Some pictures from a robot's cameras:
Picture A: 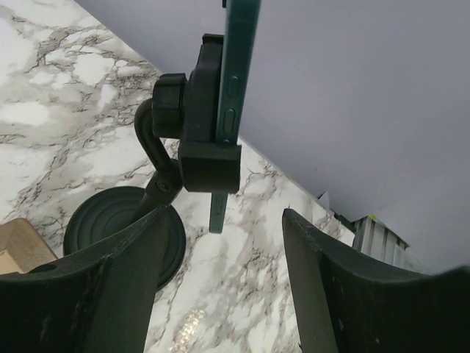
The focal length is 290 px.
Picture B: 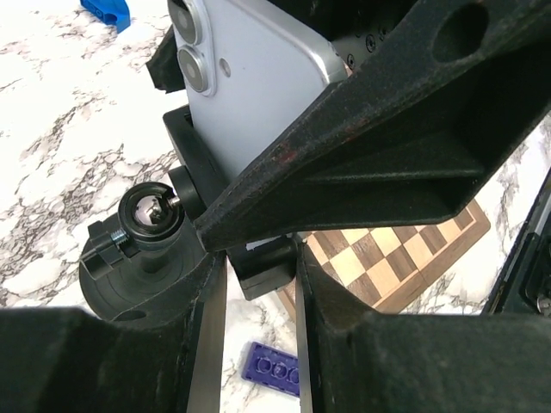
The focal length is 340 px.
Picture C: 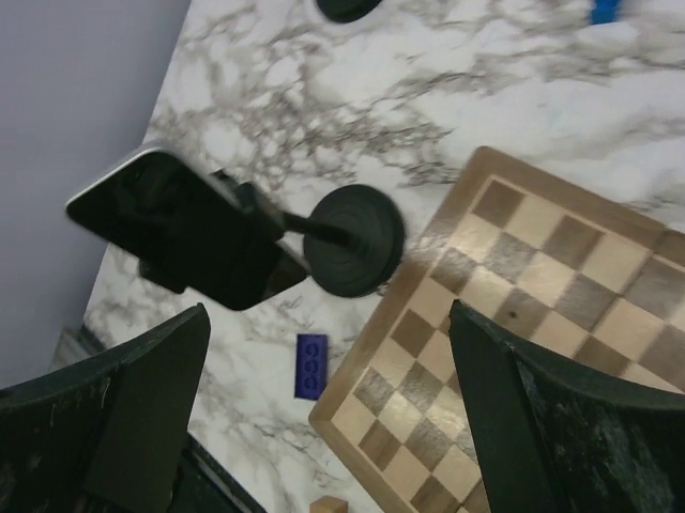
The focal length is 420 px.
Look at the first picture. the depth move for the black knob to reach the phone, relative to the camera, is closer
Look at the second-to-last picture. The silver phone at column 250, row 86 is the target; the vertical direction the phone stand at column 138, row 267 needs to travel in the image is up.
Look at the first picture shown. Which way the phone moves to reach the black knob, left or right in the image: left.
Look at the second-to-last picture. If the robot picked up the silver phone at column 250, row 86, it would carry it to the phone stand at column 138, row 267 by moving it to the left in the frame.
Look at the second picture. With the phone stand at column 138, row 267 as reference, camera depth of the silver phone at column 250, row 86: closer.
